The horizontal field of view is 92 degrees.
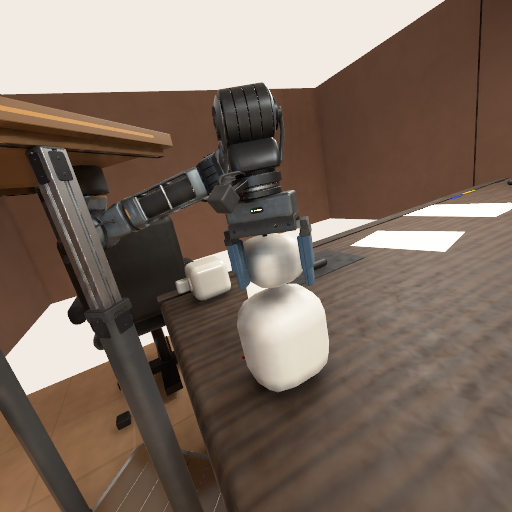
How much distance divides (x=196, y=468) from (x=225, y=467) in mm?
815

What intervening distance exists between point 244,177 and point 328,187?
20.439 feet

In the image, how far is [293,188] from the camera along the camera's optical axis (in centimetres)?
567.9

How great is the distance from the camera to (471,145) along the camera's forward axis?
135.76 inches

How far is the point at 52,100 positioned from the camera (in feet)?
11.694

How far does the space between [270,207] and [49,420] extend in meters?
2.114

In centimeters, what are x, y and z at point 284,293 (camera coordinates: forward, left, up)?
(44.8, -5.2, -6.9)

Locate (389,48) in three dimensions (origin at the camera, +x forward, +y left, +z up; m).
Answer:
(3.990, -2.181, 3.390)

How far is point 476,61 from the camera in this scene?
316.1 centimetres

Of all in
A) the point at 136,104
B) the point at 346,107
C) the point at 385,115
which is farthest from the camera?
the point at 346,107

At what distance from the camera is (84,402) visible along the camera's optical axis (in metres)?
1.636

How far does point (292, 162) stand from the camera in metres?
5.560

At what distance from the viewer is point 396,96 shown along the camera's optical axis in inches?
161.73

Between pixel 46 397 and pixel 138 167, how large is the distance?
3550mm

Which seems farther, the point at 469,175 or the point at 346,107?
the point at 346,107

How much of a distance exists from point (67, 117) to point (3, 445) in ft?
6.762

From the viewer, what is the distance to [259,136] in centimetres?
30.4

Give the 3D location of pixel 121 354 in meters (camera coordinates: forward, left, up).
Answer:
(0.445, 0.245, -0.179)

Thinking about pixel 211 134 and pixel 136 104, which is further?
pixel 211 134

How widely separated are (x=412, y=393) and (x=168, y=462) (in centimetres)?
50.8

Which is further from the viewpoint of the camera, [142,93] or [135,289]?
[142,93]

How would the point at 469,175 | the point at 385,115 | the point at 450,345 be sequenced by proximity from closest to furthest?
the point at 450,345 → the point at 469,175 → the point at 385,115

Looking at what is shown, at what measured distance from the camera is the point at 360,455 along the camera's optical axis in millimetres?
341
